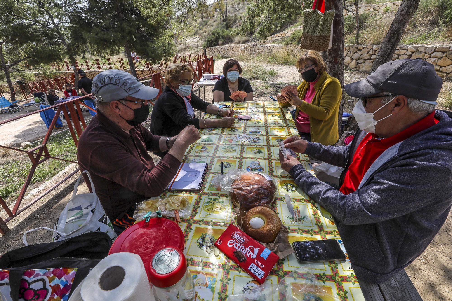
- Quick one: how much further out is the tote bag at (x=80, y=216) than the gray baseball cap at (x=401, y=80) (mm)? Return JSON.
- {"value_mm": 148}
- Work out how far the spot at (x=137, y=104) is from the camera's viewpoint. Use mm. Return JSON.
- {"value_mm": 1114}
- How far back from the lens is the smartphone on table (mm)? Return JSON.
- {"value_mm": 774}
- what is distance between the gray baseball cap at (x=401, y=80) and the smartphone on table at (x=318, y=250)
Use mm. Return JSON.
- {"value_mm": 618}
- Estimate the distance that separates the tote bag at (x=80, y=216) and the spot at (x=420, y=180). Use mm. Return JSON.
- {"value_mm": 1181}
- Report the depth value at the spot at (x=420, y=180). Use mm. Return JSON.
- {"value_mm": 733}
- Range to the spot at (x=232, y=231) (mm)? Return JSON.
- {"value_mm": 828}
